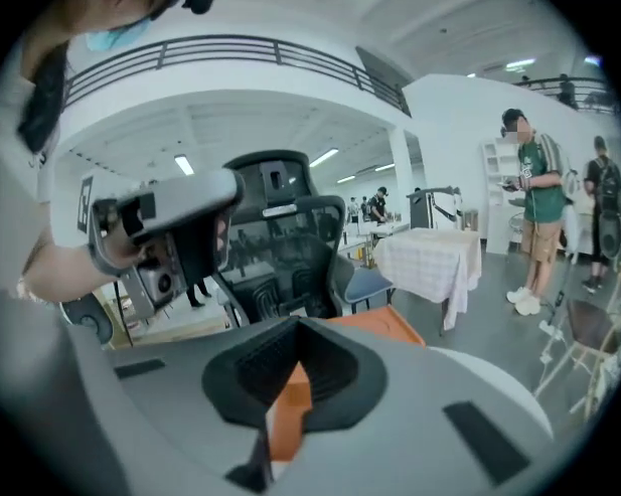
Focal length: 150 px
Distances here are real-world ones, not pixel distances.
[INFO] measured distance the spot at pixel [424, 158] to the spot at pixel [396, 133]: 0.93 meters
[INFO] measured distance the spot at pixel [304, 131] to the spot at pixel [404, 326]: 3.16 meters
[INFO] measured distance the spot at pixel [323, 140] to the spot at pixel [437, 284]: 3.44 meters
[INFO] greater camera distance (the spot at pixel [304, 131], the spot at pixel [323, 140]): the spot at pixel [323, 140]
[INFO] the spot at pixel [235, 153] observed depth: 2.76 meters
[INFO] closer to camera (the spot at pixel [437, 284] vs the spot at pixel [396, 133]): the spot at pixel [437, 284]
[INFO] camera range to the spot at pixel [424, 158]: 2.53 meters
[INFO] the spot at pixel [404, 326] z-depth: 0.24 meters
